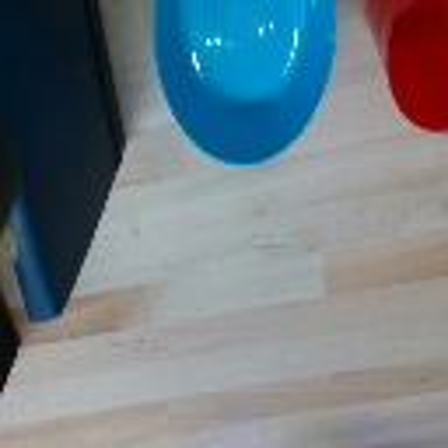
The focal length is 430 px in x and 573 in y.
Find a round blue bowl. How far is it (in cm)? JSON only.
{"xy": [246, 71], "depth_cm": 31.7}
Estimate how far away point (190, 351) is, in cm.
41.8
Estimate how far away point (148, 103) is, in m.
0.330
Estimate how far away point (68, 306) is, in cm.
39.9
